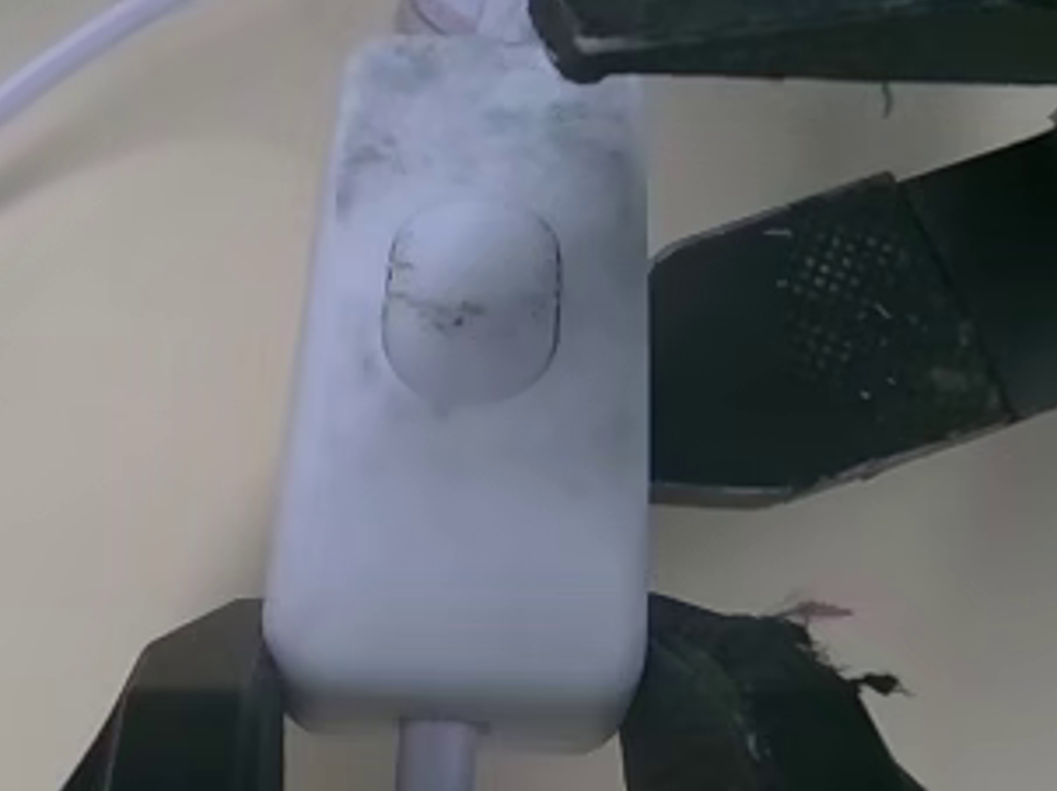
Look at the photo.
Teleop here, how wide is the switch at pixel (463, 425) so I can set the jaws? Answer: I'd say 2.4 cm.
